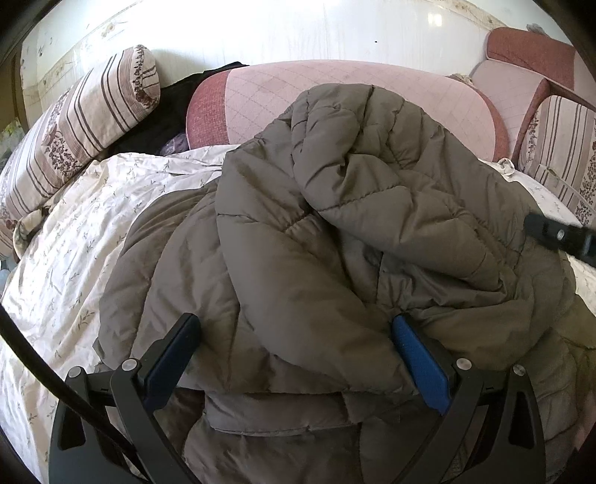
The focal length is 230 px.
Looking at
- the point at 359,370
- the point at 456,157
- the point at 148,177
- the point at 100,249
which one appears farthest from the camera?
the point at 148,177

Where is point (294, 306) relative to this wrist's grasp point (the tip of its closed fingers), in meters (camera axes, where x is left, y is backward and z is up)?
(0.001, 0.043, 0.012)

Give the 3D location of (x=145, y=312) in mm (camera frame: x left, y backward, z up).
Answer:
(91, -112, -38)

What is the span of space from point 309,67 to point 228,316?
466mm

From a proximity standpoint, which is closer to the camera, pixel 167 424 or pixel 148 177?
pixel 167 424

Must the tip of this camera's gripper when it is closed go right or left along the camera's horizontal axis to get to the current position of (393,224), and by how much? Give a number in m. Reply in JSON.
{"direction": "right", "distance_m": 0.045}

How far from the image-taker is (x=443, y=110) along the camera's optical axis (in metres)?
0.350

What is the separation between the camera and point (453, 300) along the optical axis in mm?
93

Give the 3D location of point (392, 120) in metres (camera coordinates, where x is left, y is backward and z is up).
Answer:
(-0.072, -0.140, 0.095)

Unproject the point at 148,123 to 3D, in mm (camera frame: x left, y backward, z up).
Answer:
(341, -387, 289)

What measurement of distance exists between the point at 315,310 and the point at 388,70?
516mm

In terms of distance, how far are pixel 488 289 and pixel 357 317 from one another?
7.9 centimetres

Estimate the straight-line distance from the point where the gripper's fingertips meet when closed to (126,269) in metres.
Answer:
0.127

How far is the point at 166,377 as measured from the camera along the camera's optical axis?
0.217ft

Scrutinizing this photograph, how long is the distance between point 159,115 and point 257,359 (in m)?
0.554

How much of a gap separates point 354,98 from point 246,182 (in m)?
0.103

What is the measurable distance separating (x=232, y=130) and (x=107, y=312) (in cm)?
36.2

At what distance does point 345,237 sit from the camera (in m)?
0.117

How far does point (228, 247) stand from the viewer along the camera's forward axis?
11.5 centimetres

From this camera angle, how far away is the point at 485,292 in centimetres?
9.1

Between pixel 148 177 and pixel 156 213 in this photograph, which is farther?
pixel 148 177

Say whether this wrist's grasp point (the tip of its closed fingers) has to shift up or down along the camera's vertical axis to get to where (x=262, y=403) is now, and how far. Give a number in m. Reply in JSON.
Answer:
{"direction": "down", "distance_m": 0.037}

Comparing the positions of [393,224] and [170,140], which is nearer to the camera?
[393,224]

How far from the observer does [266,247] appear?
0.105 m

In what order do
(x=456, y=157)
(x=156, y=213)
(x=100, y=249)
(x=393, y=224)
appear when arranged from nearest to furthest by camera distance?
(x=393, y=224) < (x=456, y=157) < (x=156, y=213) < (x=100, y=249)

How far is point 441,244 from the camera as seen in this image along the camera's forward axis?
0.302 ft

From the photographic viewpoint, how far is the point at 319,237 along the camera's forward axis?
0.113m
